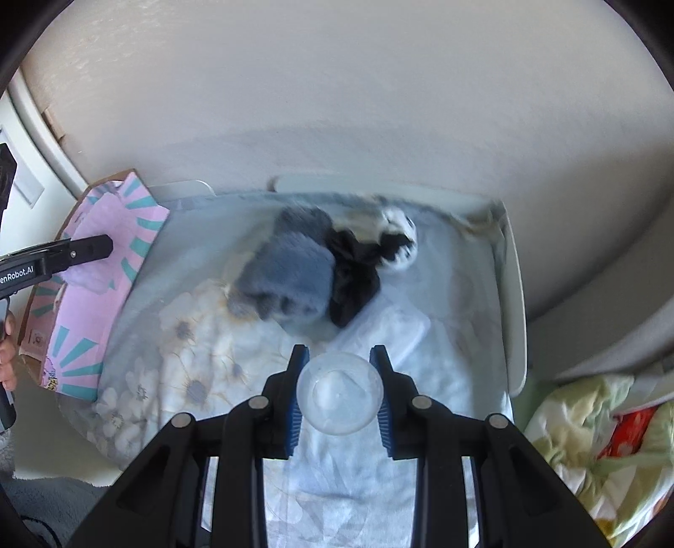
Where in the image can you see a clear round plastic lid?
[339,394]

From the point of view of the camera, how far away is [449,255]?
258 millimetres

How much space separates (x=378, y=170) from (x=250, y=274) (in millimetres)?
166

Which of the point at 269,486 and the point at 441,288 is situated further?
the point at 441,288

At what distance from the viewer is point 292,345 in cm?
23.5

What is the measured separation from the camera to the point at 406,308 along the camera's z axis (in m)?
0.239

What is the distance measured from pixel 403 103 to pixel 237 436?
0.244 metres

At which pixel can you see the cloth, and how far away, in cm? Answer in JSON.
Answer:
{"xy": [202, 350], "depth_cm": 23.9}

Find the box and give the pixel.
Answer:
(90, 324)

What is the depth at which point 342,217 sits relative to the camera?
11.43 inches

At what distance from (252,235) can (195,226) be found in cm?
10.0

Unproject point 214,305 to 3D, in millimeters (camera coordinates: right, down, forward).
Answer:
(-136, 23, 261)

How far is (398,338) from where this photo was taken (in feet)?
0.744

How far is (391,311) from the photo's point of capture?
0.774 ft

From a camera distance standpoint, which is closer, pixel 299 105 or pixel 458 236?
pixel 299 105

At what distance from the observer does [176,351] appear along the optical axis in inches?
9.43

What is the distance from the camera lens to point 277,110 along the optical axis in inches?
7.85

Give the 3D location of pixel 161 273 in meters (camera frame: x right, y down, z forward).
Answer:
(-0.237, -0.015, 0.290)

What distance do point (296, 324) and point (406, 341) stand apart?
104mm
